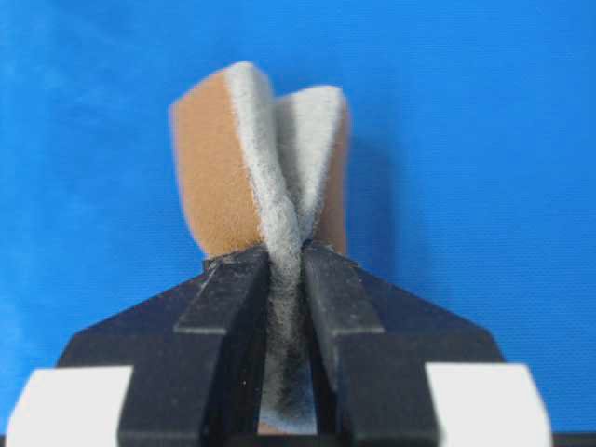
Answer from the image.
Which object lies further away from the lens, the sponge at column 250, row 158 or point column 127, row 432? the sponge at column 250, row 158
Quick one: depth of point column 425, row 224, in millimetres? about 205 millimetres
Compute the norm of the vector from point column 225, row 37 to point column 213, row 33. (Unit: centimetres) about 0.5 centimetres
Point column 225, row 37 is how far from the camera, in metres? about 0.226 metres
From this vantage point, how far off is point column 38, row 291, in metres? about 0.203 metres
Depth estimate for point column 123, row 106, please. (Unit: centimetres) about 22.0 centimetres
